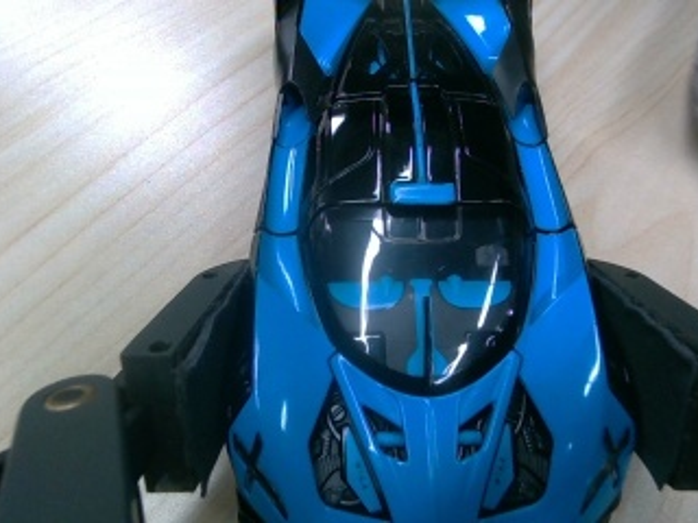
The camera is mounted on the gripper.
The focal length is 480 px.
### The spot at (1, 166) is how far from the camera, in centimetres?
13.8 centimetres.

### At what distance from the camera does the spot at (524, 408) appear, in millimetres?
68 millimetres.

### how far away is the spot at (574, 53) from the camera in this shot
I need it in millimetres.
157 millimetres.

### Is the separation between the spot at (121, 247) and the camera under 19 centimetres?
Yes.

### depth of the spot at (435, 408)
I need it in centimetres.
6.8 centimetres.

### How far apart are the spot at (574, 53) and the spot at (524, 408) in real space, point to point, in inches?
5.4 inches.

